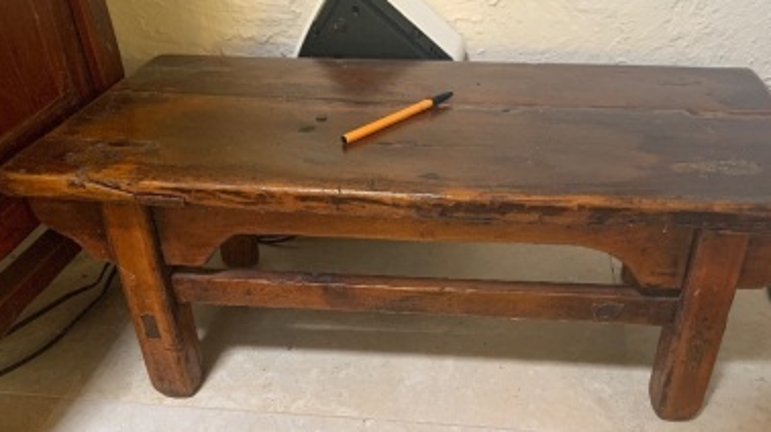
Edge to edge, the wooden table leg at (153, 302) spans four centimetres.
